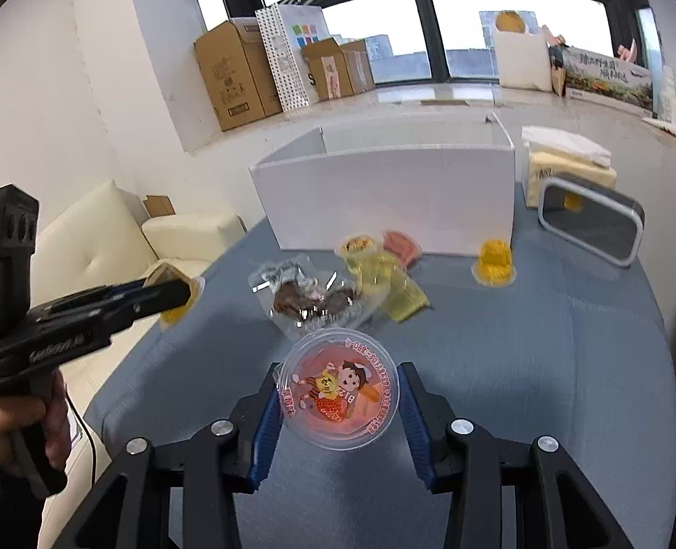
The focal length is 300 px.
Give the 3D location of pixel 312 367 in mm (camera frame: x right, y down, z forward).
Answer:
(-9, 33, 102)

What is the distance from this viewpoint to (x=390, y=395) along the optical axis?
0.10 m

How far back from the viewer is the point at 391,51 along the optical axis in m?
0.87

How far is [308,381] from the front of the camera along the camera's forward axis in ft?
0.33

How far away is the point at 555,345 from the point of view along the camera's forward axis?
184mm

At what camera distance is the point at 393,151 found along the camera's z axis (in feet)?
0.82

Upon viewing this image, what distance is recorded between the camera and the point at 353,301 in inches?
10.48

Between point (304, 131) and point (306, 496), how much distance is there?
0.67 metres

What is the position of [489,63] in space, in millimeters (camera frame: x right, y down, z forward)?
(522, -748, 740)

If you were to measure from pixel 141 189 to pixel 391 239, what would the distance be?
1322 millimetres

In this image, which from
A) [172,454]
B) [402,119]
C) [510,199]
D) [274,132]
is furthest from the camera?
[274,132]

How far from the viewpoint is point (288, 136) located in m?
0.65

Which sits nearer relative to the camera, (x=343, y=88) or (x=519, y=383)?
(x=519, y=383)

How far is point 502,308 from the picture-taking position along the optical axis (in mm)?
228

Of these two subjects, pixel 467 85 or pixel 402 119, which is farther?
pixel 467 85

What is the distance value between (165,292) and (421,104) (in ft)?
1.74

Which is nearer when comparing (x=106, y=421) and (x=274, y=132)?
(x=106, y=421)

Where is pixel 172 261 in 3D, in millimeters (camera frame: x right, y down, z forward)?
(-696, -65, 1110)

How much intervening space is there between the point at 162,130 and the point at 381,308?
1.01 metres

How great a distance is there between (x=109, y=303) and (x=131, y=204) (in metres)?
1.38

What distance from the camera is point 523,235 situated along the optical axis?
0.30 metres

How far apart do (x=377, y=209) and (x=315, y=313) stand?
123 mm

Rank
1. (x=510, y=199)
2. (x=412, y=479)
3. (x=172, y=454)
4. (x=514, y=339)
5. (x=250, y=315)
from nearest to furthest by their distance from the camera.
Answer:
1. (x=172, y=454)
2. (x=412, y=479)
3. (x=514, y=339)
4. (x=510, y=199)
5. (x=250, y=315)
